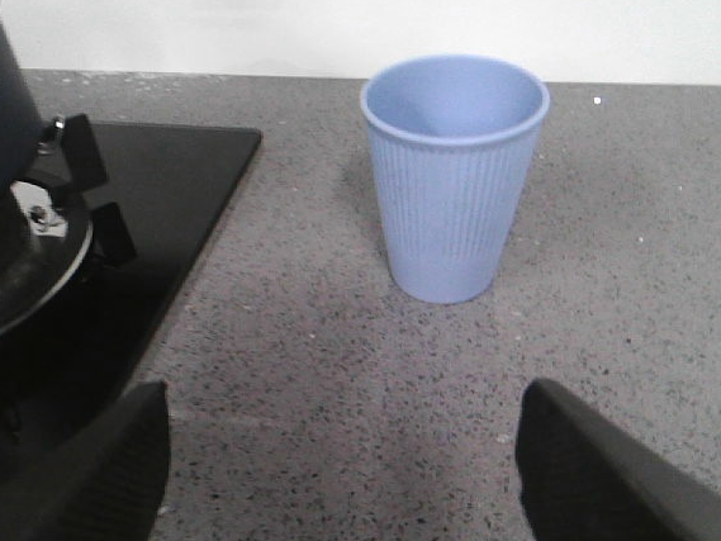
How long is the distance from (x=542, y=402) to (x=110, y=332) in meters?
0.26

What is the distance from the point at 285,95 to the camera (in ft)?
1.66

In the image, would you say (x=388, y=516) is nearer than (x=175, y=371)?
Yes

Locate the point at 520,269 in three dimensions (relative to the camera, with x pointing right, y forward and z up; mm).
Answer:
(87, 346, 1)

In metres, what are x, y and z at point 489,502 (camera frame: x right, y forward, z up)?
(0.050, 0.249, -0.090)

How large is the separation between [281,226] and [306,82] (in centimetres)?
19.0

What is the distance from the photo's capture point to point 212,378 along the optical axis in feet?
0.98

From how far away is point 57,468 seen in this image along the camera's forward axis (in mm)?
82

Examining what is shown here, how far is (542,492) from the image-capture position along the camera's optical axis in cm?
10.7

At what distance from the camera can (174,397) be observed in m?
0.29

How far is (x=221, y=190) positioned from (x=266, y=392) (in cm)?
16.1

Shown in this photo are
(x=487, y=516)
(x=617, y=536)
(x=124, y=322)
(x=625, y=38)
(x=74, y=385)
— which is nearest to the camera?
(x=617, y=536)

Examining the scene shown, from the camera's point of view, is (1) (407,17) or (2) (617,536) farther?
(1) (407,17)

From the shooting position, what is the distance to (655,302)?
12.76 inches

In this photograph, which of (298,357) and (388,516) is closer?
(388,516)

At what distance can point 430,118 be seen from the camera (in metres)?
0.32

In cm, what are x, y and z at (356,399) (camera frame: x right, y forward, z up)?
(-0.2, 28.6, -5.9)

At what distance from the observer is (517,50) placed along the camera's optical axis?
49.1 centimetres

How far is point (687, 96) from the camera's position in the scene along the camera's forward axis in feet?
1.57

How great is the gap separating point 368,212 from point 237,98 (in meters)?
0.19

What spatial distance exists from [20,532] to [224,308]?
0.878 feet

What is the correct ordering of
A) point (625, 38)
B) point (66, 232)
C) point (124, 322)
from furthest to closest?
point (625, 38)
point (66, 232)
point (124, 322)

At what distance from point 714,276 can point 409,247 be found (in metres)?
0.17
